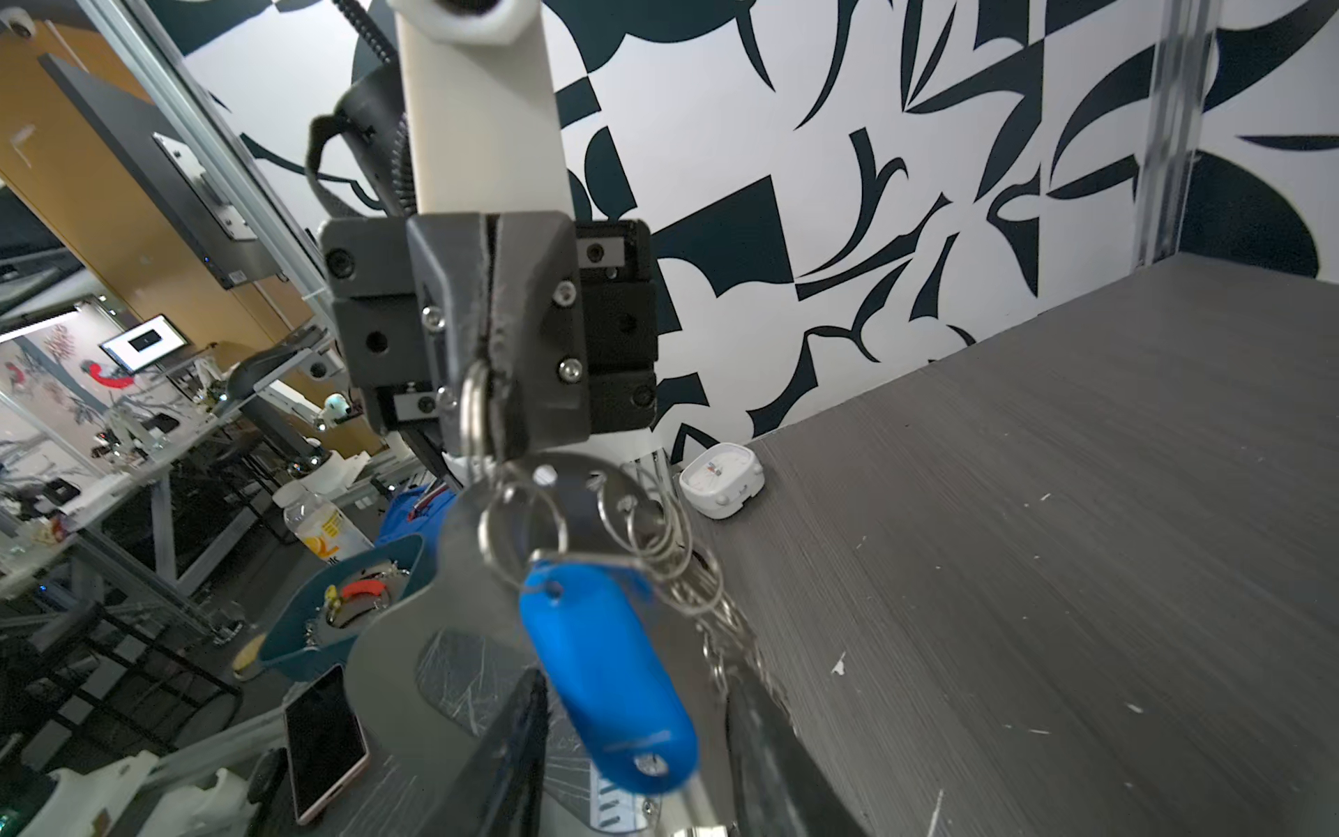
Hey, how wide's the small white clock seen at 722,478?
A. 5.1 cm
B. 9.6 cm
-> B
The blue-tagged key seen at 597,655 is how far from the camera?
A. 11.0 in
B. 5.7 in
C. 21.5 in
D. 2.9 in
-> D
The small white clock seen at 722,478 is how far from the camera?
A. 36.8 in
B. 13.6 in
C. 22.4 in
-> C
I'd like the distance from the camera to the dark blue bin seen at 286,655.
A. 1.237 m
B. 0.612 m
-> B
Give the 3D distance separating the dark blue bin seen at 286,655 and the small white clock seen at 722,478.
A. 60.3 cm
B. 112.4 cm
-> A
